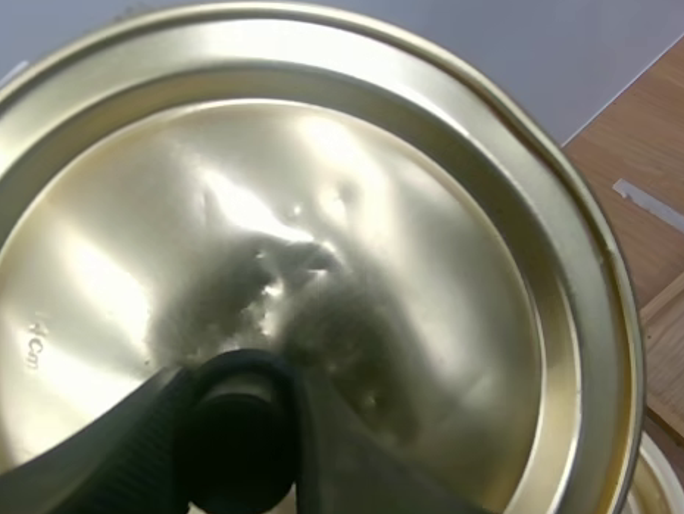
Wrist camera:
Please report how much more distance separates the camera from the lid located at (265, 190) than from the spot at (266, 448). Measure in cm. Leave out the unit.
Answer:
4.0
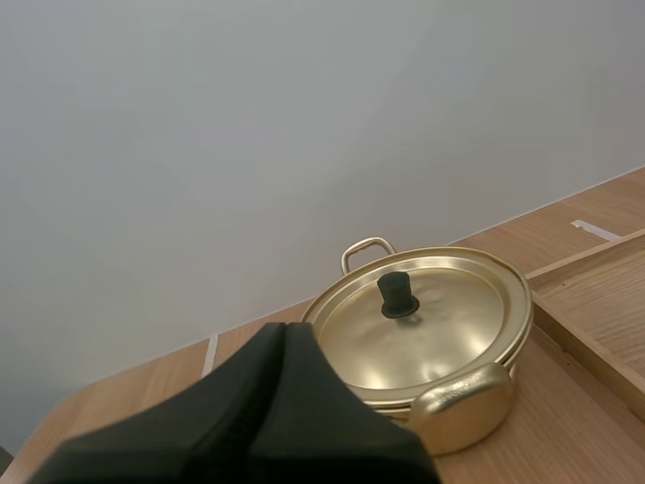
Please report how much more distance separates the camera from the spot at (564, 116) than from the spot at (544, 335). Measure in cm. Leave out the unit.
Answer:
14.4
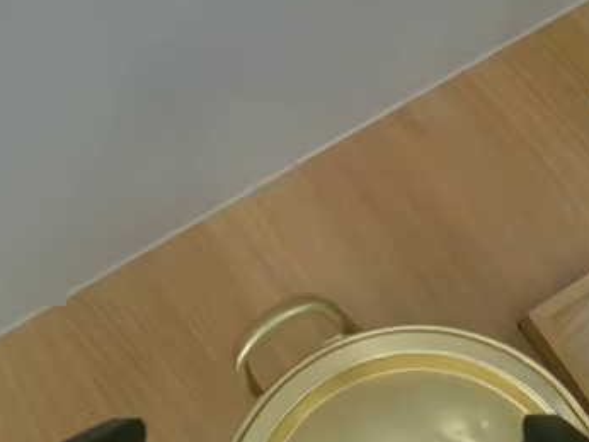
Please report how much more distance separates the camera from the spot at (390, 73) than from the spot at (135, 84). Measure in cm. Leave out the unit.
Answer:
10.1
